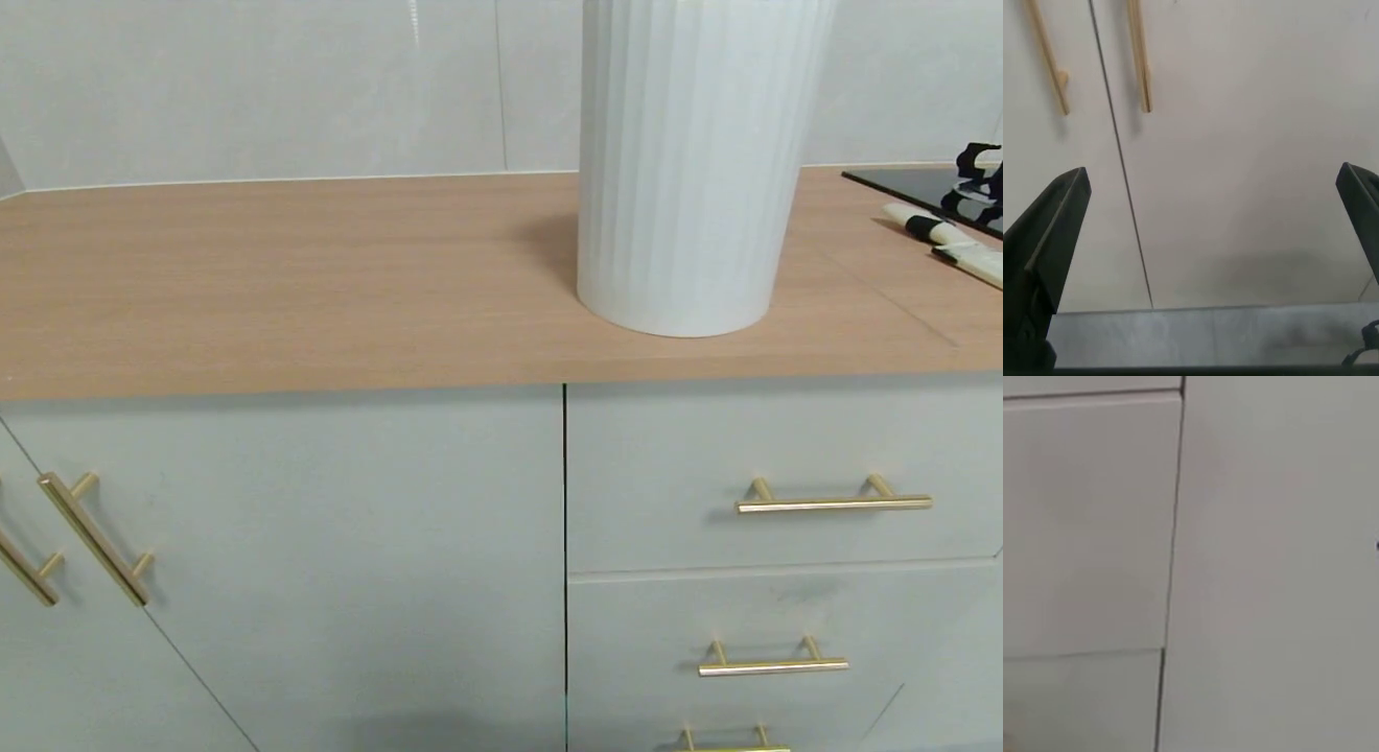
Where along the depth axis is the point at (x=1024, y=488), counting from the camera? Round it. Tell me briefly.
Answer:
Roughly 38 cm.
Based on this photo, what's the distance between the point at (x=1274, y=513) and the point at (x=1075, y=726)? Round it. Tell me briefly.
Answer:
About 28 cm, straight-line.
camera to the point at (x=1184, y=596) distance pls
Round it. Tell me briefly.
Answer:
Maybe 48 cm.
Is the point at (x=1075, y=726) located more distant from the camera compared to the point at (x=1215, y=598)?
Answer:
yes
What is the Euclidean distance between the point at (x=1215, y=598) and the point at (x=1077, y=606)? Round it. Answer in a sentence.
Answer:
I'd say 10 cm.
